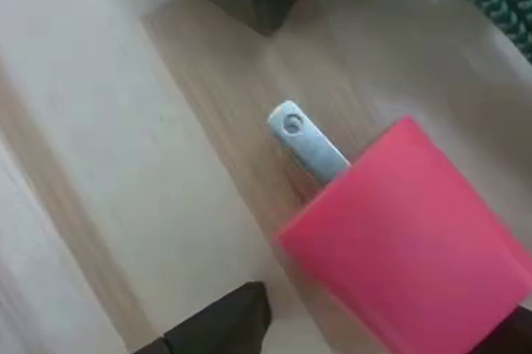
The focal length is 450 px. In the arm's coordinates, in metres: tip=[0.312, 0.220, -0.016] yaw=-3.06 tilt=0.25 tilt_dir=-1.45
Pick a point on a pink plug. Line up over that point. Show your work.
Pink plug: pixel (404, 247)
Spot straight below the gripper: (359, 297)
Gap right in the image ≈ 0.005 m
Gap up in the image ≈ 0.019 m
Image right, in the arm's axes = (cos(yaw), sin(yaw)) = (cos(-3.06), sin(-3.06)) = (-0.997, -0.082)
Image up, in the arm's axes = (-sin(yaw), cos(yaw)) = (0.082, -0.997)
Move = gap right · image right + gap up · image up = 0.005 · (-0.997, -0.082) + 0.019 · (0.082, -0.997) = (-0.003, -0.019) m
New position = tip + move = (0.312, 0.220) + (-0.003, -0.019) = (0.309, 0.201) m
Distance to move = √((-0.003)² + (-0.019)²) = 0.019 m
Lined up to begin with (within 0.02 m)? 0.019 < 0.02, so yes
